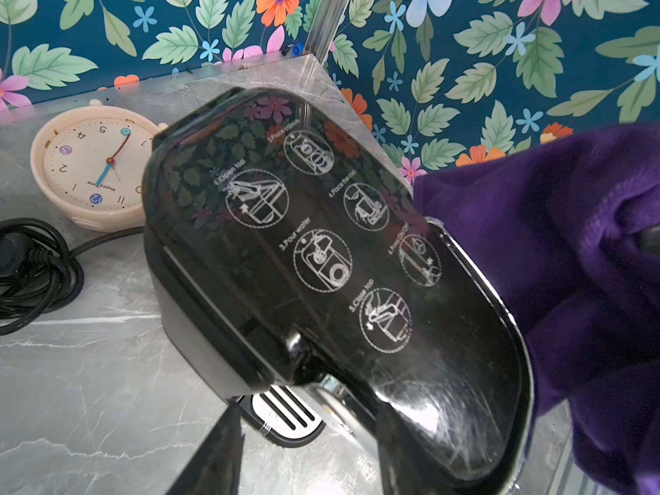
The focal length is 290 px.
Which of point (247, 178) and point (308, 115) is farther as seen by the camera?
point (308, 115)

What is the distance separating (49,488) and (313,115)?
1.066ft

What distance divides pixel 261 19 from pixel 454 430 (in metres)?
0.546

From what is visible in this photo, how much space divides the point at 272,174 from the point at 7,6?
14.04 inches

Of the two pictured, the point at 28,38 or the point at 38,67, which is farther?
the point at 38,67

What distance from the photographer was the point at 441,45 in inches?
17.28

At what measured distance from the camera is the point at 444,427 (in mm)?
105

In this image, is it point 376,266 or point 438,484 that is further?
point 376,266

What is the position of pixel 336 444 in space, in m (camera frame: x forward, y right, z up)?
(0.312, 0.006, -0.198)

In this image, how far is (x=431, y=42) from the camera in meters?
0.445

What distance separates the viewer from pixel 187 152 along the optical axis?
0.390 feet

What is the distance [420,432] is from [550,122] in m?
0.446

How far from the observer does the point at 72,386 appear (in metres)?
0.241

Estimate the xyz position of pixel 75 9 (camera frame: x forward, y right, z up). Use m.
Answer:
(0.293, -0.265, 0.232)

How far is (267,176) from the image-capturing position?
119 millimetres

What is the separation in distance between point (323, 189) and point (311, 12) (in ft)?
1.722

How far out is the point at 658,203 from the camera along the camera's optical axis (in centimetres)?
11.2

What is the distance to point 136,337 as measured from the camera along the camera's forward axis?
274mm

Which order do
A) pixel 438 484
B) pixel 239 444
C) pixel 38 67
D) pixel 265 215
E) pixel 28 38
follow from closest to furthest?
pixel 438 484 → pixel 239 444 → pixel 265 215 → pixel 28 38 → pixel 38 67

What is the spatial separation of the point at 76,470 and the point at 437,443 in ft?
0.955

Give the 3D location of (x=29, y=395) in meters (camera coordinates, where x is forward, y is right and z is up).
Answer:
(0.228, -0.250, -0.116)

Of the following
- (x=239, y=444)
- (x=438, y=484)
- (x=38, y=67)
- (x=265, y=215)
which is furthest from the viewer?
(x=38, y=67)

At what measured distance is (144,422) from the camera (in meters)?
0.253
